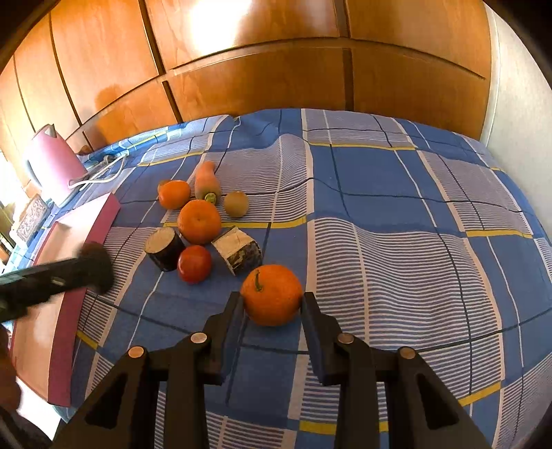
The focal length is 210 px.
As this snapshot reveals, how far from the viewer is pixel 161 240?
0.17 m

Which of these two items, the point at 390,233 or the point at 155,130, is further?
the point at 155,130

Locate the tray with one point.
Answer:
(66, 311)

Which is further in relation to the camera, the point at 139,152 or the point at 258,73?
the point at 139,152

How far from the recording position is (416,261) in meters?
0.14

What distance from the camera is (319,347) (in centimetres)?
7.4

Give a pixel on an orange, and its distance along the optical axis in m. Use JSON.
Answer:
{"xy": [272, 294], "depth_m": 0.114}

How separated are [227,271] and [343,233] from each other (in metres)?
0.10

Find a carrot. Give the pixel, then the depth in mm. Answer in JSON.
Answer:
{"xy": [206, 183], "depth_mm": 215}

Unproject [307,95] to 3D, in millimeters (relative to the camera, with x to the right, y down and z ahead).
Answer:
(72, -293, 350)

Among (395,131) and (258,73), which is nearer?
(395,131)

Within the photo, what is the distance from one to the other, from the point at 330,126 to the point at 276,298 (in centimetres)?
29.7

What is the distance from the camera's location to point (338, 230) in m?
0.16

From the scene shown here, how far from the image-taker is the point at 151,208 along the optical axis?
250mm

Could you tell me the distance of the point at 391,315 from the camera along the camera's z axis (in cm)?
11.3

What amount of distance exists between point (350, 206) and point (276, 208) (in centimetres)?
7.3

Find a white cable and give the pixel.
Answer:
[101, 171]

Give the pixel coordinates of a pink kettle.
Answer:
(52, 159)

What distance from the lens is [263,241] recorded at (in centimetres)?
18.3

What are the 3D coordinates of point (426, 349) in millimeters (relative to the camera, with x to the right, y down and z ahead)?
(100, 70, 96)

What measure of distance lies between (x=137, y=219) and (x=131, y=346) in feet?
0.56

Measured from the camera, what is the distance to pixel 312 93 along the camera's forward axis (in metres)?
0.35

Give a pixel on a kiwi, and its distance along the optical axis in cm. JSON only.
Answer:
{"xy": [236, 204], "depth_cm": 19.8}
